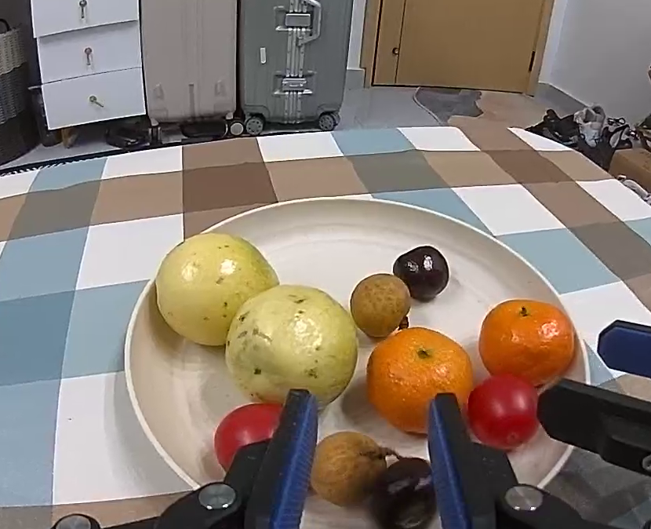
i need the depth for the surface at <604, 489>
Give it in mm. No need to be exact.
Answer: 205
What's the depth of the surface at <56, 20> in this frame? Give it in mm. No need to be exact.
Answer: 1441
Is the distance from the camera to the surface at <190, 100> smaller than the distance from the camera to the surface at <491, 286>? (yes/no)
Answer: No
How far are the surface at <604, 489> and the surface at <56, 20> from each other? Give it in mm. No need to be exact.
Answer: 1998
The surface at <279, 52> from the surface at <381, 497>, distance? Give it in mm. No need to be exact.
Answer: 1751
How long would a straight line from the surface at <491, 286> to the surface at <206, 353> be? Give it in mm. No need to be exact.
Answer: 191
